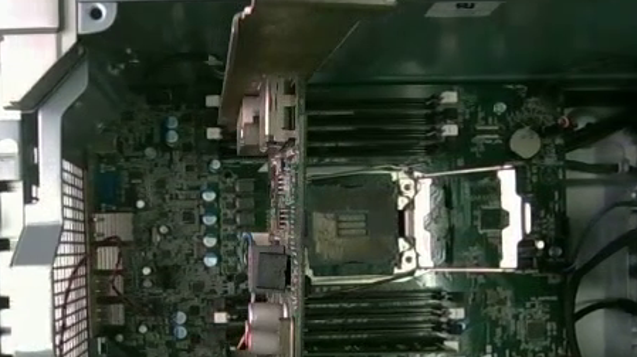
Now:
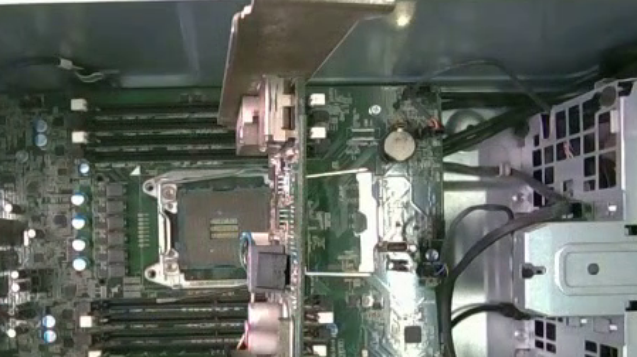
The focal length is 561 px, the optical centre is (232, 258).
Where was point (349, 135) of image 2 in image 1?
[474, 132]
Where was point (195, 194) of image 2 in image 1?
[323, 191]
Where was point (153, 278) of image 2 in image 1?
hidden
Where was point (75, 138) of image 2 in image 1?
[210, 134]
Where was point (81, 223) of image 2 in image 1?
[213, 219]
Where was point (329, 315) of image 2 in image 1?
[461, 310]
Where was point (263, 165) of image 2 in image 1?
[392, 162]
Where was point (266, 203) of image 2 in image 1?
[392, 200]
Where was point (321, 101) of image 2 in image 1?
[453, 99]
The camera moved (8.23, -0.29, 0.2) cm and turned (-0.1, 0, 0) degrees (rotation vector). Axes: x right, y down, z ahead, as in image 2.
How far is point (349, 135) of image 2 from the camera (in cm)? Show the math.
In image 1: (474, 132)
Lens distortion: small
Corrected for the turn = (474, 132) rotated by (0.1, 0, 0) degrees = (474, 131)
Parallax in x = 474 - 349 = 125 px
Pixels from centre = 474 - 232 = 242 px
Depth = (focal length × move right - pixels from centre × move ahead) / parallax = (561 × 8.23 - 242 × 0.2) / 125 = (4617.03 - 48.4) / 125 = 4568.63 / 125 = 36.5 cm
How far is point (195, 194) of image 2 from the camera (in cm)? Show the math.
In image 1: (323, 191)
Lens distortion: small
Corrected for the turn = (323, 191) rotated by (0.1, 0, 0) degrees = (323, 190)
Parallax in x = 323 - 195 = 128 px
Pixels from centre = 323 - 232 = 91 px
Depth = (focal length × move right - pixels from centre × move ahead) / parallax = (561 × 8.23 - 91 × 0.2) / 128 = (4617.03 - 18.2) / 128 = 4598.83 / 128 = 35.9 cm
